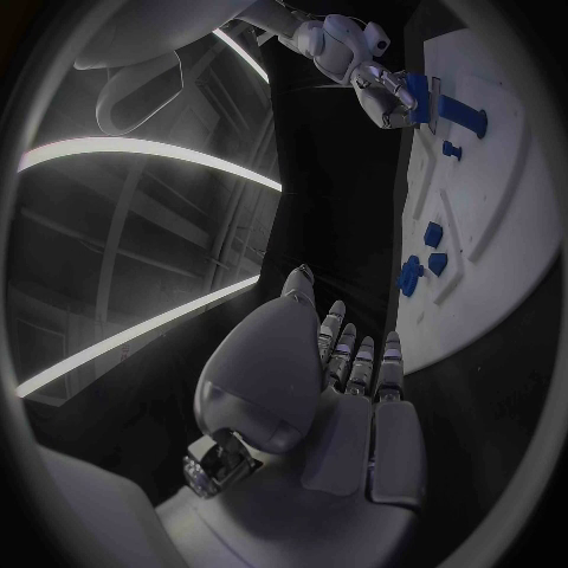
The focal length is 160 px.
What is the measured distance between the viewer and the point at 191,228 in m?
1.864

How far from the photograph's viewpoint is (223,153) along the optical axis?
6.359 ft

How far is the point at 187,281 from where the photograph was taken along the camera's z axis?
215.4cm

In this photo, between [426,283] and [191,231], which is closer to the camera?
[426,283]

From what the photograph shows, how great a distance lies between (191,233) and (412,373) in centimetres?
232.9

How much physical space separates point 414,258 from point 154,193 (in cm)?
222.8

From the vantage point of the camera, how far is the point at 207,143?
5.549 ft

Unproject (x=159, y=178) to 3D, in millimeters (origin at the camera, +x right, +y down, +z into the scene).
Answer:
(-1467, -986, 1360)

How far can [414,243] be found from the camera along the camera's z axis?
222 mm

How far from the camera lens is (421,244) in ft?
0.617

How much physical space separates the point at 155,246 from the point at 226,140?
5.075ft

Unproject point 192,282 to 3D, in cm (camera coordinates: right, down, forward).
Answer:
(-144.6, -2.6, 223.5)

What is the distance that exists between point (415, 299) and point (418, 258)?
56mm

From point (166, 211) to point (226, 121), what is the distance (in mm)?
1346

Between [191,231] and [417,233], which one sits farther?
[191,231]

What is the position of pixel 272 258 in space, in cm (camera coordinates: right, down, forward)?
(-13.0, -20.6, 158.8)

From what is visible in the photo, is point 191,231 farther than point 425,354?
Yes

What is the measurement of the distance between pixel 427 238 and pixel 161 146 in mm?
1556

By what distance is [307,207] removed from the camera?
1460mm

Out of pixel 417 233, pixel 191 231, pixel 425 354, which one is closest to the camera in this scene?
pixel 425 354

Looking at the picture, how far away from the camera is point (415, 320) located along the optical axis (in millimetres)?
165

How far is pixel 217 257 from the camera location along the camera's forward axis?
86.84 inches

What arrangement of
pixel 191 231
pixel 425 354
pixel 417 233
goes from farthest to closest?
pixel 191 231 → pixel 417 233 → pixel 425 354
